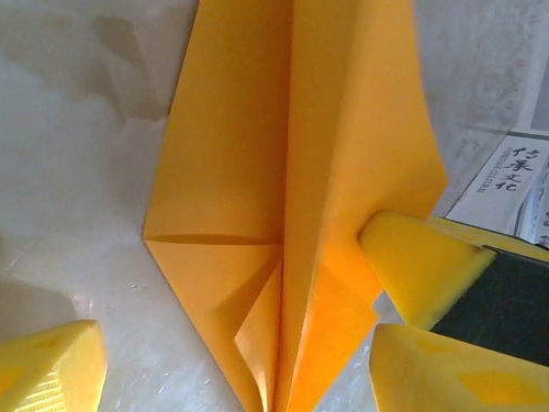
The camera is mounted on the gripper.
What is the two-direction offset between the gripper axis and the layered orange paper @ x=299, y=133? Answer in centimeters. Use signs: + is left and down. [-1.8, -3.0]
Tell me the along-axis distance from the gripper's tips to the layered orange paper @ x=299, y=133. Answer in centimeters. 5.1
